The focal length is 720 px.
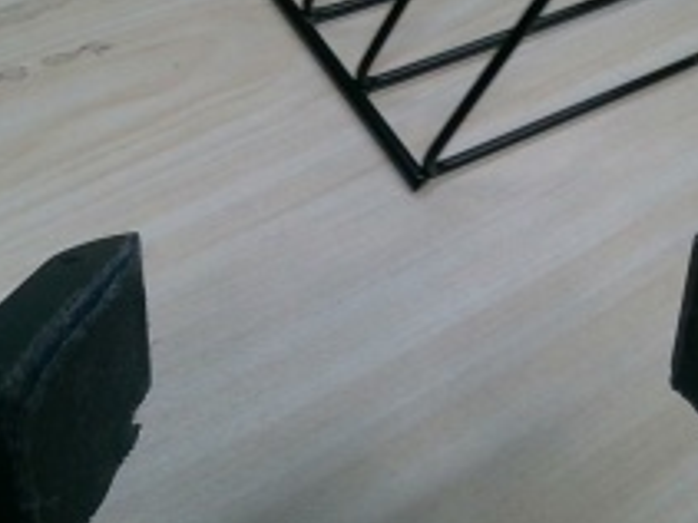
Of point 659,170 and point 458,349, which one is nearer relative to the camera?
point 458,349

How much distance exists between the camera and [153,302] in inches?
6.33

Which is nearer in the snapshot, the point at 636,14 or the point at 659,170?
the point at 659,170

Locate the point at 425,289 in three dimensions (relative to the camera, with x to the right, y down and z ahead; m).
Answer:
(0.018, 0.006, 0.167)

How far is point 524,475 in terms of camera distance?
147mm

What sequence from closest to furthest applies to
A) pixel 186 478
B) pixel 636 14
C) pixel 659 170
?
1. pixel 186 478
2. pixel 659 170
3. pixel 636 14

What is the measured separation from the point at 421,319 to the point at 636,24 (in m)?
0.126

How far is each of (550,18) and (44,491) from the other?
0.648 ft

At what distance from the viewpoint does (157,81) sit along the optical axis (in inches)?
7.65

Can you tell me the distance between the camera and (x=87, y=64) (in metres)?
0.196

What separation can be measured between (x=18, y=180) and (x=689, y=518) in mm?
168

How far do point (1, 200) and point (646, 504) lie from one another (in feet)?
0.521

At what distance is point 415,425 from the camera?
0.151 metres

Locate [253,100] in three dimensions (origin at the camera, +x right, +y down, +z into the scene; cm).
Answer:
(-2.6, -4.3, 19.3)

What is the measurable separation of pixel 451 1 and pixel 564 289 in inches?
4.02

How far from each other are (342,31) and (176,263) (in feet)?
0.291

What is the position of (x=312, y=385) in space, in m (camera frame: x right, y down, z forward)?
(-0.008, 0.026, 0.154)

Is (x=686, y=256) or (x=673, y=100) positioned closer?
(x=686, y=256)

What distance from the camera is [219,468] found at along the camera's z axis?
5.67 inches

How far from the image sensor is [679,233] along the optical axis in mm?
180

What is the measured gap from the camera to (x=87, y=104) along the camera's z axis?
0.618 ft

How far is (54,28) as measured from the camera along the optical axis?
0.202 metres

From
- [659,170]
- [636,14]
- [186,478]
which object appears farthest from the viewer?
[636,14]
